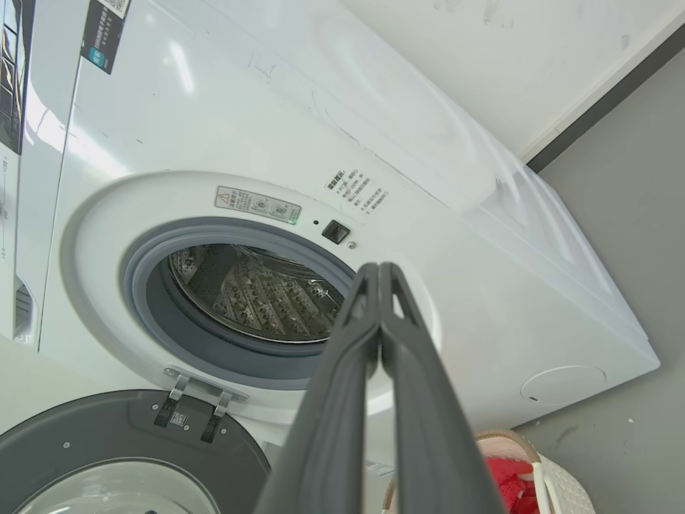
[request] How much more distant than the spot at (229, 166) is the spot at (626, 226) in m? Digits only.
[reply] 0.287
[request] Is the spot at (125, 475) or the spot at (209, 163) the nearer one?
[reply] spot at (209, 163)
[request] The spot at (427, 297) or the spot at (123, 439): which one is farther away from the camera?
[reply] spot at (123, 439)
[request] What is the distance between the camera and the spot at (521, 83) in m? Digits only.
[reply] 0.767
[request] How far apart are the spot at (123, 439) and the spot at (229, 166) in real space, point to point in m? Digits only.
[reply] 0.465
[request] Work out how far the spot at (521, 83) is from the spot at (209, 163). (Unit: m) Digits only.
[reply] 0.764
